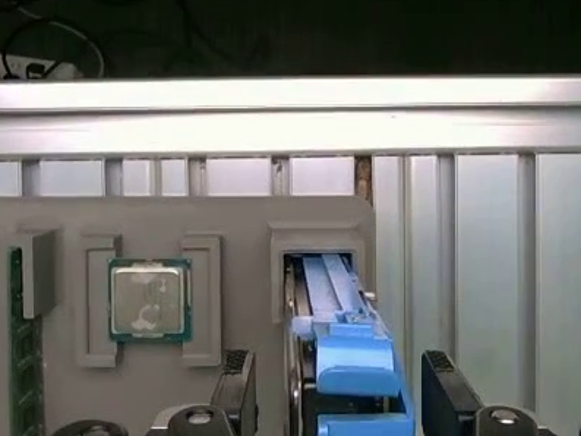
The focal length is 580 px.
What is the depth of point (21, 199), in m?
0.269
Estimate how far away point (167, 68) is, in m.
1.110
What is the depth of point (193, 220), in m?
0.269
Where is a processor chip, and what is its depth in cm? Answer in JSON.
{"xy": [151, 310], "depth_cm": 25.8}
